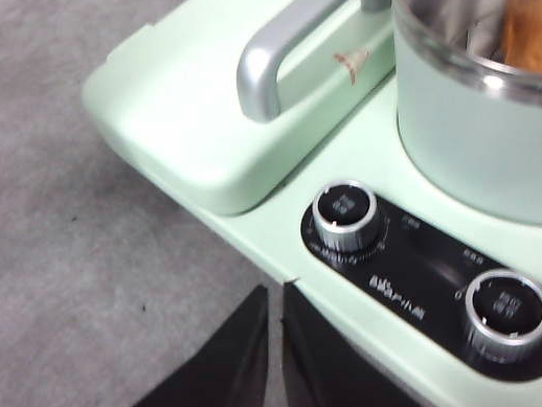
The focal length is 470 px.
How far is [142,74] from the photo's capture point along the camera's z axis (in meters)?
0.323

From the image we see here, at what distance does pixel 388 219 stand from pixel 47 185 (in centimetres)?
30.3

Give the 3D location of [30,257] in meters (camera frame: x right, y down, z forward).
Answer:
(-0.186, 0.042, 0.369)

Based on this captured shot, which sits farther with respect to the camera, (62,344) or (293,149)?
(62,344)

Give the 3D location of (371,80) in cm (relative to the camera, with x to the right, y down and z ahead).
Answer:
(6.5, -7.9, 29.9)

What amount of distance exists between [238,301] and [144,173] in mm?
110

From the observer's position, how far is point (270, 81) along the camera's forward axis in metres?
0.253

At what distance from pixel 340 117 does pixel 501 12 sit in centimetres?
10.8

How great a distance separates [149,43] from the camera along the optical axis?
34.6 centimetres

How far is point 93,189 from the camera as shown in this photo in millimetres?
397

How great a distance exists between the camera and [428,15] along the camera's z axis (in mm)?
254

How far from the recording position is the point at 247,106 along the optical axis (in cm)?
26.5

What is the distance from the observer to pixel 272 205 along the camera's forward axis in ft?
0.904

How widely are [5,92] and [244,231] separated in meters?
0.387

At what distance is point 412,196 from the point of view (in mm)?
260

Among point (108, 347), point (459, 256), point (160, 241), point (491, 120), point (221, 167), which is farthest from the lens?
point (160, 241)

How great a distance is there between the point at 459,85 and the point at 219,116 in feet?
0.458

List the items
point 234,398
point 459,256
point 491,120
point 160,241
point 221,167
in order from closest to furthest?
1. point 234,398
2. point 491,120
3. point 459,256
4. point 221,167
5. point 160,241

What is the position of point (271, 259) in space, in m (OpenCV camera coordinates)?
(0.000, 0.031, 0.257)

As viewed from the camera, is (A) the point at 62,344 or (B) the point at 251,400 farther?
(A) the point at 62,344

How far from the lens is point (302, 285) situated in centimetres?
24.5

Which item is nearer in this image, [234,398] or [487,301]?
[234,398]

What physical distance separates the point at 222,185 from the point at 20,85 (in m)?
0.371
